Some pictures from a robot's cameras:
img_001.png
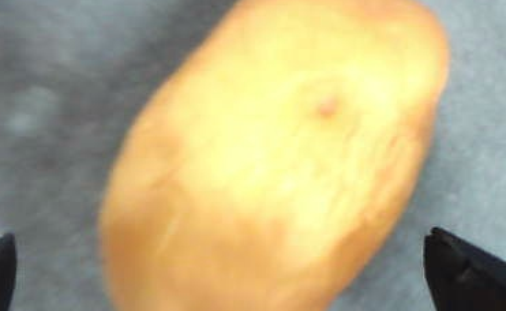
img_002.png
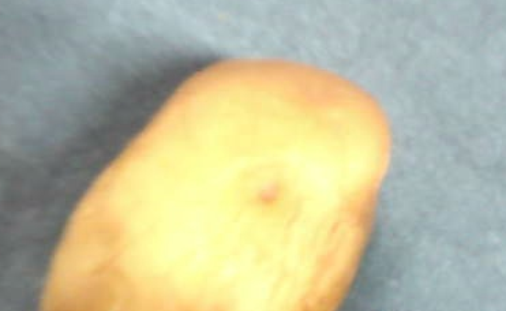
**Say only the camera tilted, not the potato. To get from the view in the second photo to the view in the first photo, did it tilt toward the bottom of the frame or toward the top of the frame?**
Toward the bottom of the frame

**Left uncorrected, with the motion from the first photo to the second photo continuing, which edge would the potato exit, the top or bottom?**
Bottom

